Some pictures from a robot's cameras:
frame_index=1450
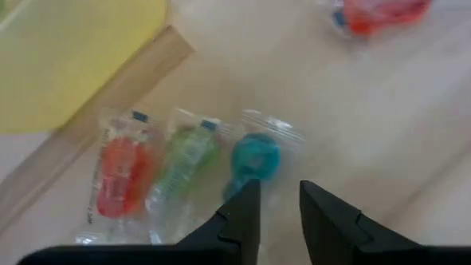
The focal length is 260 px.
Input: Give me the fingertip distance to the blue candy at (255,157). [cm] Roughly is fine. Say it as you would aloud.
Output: Three centimetres
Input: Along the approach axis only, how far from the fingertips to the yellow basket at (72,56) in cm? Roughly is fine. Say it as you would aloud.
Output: Three centimetres
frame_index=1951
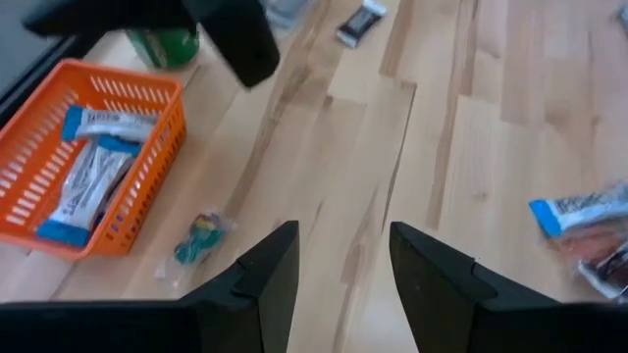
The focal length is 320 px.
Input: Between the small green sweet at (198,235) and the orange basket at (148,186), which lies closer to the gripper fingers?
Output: The small green sweet
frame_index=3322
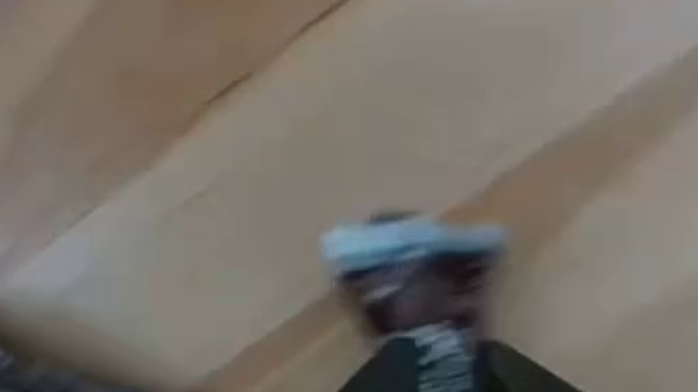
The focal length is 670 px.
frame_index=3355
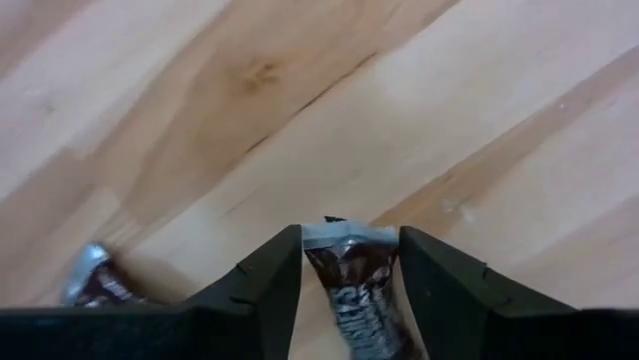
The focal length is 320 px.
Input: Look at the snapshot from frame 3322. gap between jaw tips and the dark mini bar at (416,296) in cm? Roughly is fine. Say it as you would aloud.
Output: Three centimetres
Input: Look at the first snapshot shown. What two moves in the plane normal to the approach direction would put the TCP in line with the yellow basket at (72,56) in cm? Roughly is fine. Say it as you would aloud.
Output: Nine centimetres left; five centimetres up
